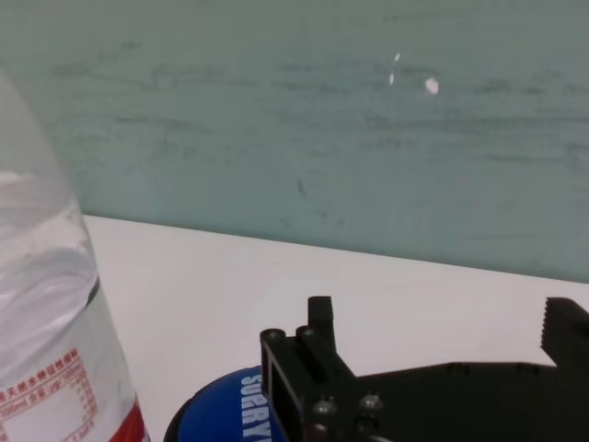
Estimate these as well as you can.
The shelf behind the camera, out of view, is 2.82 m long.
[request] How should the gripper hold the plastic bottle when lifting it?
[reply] Grip it gently around the sides and keep it upright so that it isn't crushed or tipped over.
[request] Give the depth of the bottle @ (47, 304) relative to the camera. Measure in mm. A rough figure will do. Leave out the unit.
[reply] 126
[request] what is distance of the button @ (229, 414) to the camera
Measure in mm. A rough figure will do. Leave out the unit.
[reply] 222
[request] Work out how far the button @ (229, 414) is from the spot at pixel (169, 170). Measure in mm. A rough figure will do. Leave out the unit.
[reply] 314
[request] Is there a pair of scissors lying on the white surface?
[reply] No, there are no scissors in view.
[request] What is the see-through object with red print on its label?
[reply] A plastic water bottle
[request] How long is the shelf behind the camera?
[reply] 2.82 m
